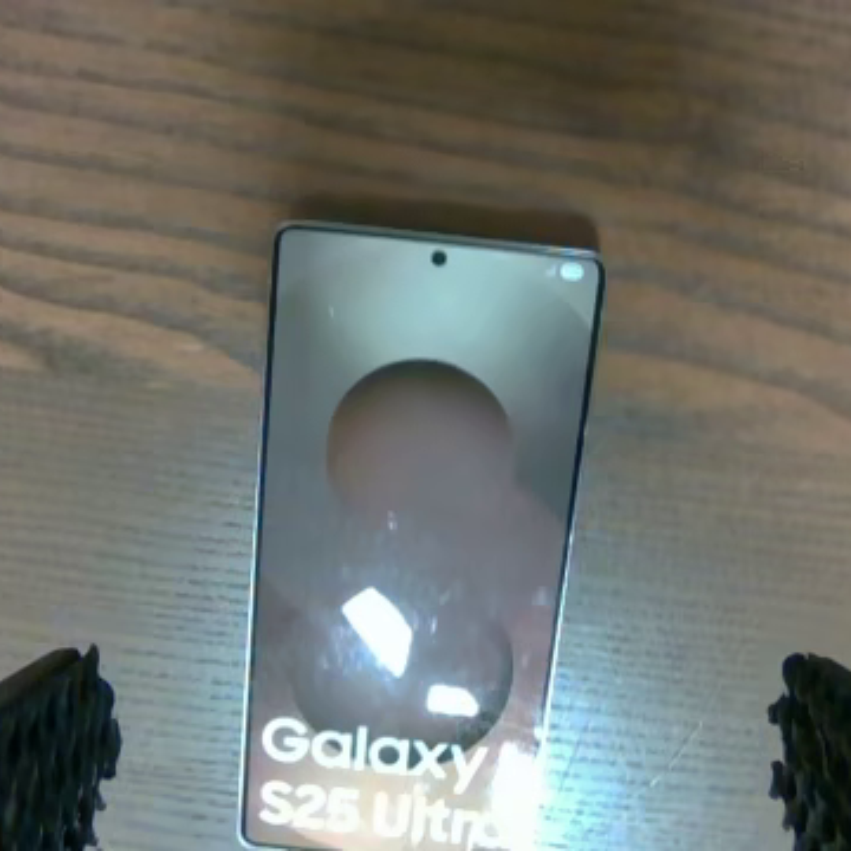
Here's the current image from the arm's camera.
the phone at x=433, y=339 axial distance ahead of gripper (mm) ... 101
